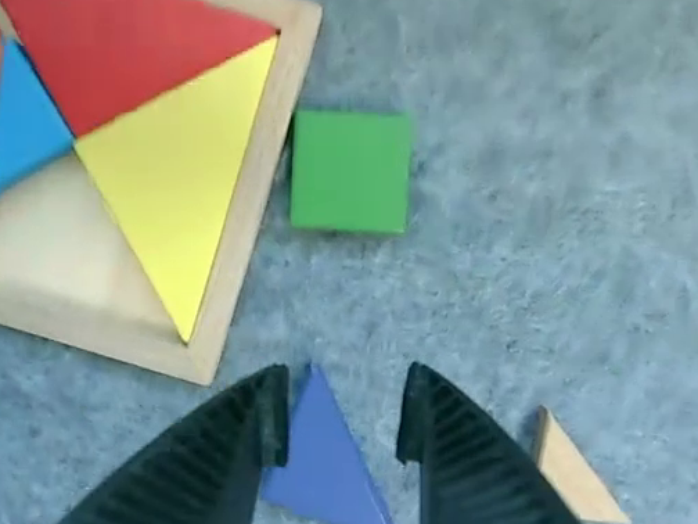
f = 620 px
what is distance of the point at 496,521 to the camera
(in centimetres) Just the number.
8.5
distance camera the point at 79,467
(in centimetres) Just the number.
20.1
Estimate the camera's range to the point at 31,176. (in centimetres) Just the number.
19.1
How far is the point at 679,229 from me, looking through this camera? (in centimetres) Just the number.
20.7
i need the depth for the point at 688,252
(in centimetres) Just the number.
20.8
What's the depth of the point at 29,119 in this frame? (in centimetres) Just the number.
18.3
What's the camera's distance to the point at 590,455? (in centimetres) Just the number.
21.1
